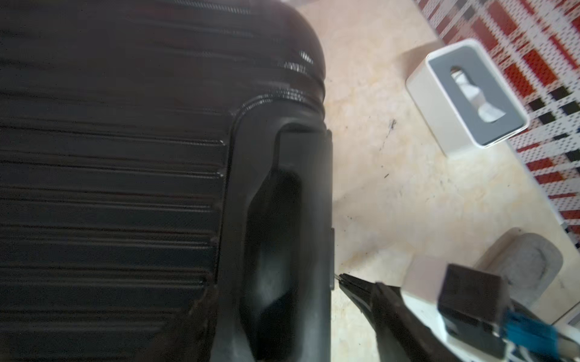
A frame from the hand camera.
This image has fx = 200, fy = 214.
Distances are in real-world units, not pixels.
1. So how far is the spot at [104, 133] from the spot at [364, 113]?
37.6 centimeters
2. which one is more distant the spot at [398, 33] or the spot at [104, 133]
the spot at [398, 33]
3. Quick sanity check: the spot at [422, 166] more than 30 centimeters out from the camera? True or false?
true
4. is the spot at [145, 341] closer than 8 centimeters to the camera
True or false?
false
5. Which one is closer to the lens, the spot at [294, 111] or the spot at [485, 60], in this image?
the spot at [294, 111]
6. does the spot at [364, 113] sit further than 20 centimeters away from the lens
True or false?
true
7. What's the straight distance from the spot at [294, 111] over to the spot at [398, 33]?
45.5 centimeters
